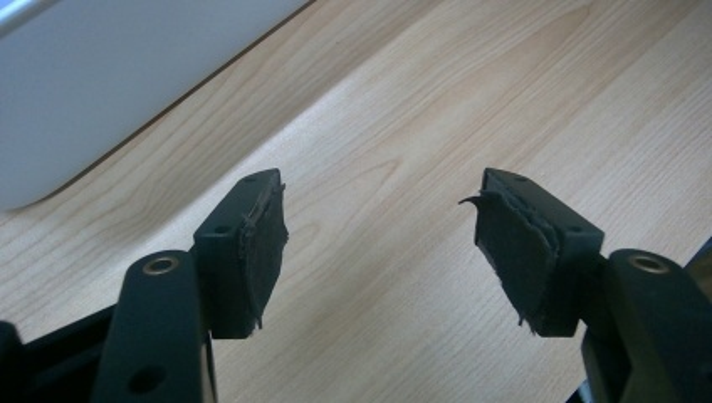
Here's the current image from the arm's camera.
Question: Check if the point at (99, 219) is closer to camera than the point at (415, 54). Return JSON.
Answer: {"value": true}

Question: So how far away from us is the point at (509, 336) in this picture? I need it in cm. Roughly is fine. Return JSON.
Answer: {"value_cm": 16}

Question: what depth is the point at (665, 140) at
I need it in cm. Roughly is fine. Return JSON.
Answer: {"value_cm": 18}

Question: Depth estimate for the point at (628, 173), please. I need it in cm. Roughly is fine. Return JSON.
Answer: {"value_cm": 18}

Question: How far away from the viewer does the point at (489, 277) sit? I need it in cm. Roughly is fine. Return JSON.
Answer: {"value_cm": 16}

Question: Please report the distance between the lens and the point at (392, 279). I need it in cm. Roughly is fine. Return JSON.
Answer: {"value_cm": 16}

Question: Let me check the distance from the point at (665, 140) to the point at (489, 277). I need it in cm. Roughly is fine. Return JSON.
Answer: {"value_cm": 12}

